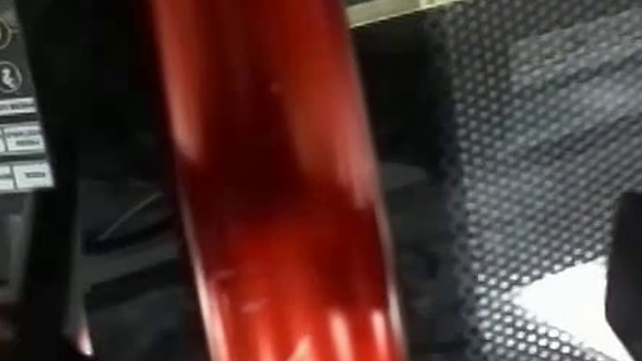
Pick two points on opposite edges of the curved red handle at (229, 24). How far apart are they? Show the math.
True size: about 2.6 cm
Endpoints: (152, 37), (343, 6)
Size in the image = sqrt((343 - 152)^2 + (37 - 6)^2) = 193 px
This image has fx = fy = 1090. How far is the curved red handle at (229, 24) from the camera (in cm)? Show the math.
Depth = focal length * true size / size in the image = 1090 * 2.6 / 193 = 14.7 cm
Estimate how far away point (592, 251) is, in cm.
19.0
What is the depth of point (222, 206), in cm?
14.7
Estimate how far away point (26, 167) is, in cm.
38.2
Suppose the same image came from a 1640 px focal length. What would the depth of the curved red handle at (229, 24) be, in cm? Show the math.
Depth = focal length * true size / size in the image = 1640 * 2.6 / 193 = 22.1 cm
